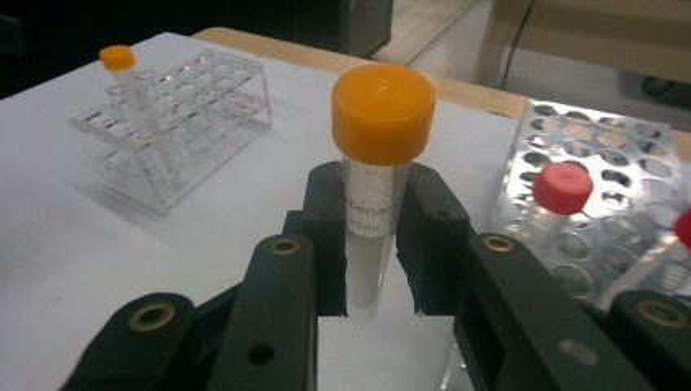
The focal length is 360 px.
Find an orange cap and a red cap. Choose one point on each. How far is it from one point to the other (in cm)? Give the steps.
Orange cap: pixel (382, 95), depth ≈ 6.4 cm
Red cap: pixel (563, 186), depth ≈ 13.4 cm
Gap across the image ≈ 7.8 cm
Depth gap = 13.4 − 6.4 = 7.0 cm
Total distance = √(gap across the image² + depth gap²) = √(7.8² + 7.0²) = 10.5 cm
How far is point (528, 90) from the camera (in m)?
1.81
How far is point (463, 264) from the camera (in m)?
0.08
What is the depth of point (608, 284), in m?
0.17
